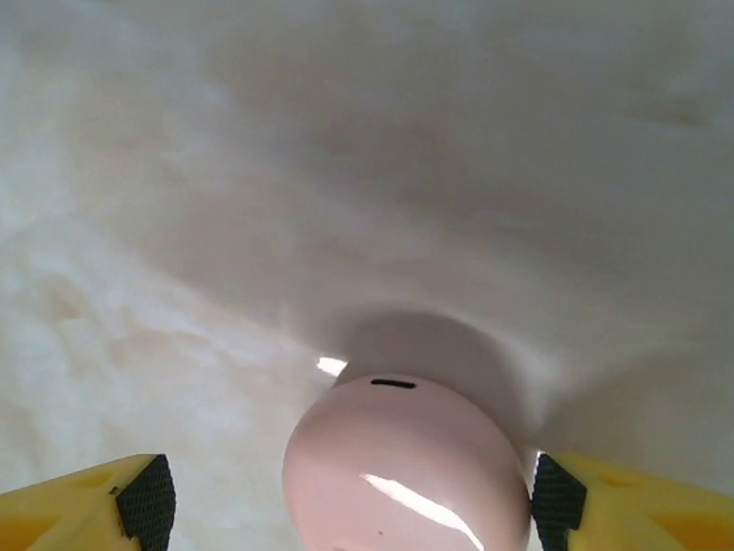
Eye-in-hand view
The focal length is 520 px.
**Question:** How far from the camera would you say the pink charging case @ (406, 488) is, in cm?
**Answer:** About 9.0cm

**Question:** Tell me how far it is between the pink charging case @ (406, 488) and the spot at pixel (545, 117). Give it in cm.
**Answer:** About 6.7cm

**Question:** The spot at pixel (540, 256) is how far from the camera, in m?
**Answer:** About 0.091m

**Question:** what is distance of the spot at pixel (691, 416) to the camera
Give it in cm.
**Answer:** About 9.0cm

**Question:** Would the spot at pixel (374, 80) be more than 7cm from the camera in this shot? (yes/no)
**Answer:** Yes

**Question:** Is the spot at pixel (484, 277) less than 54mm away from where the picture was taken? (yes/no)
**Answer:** No

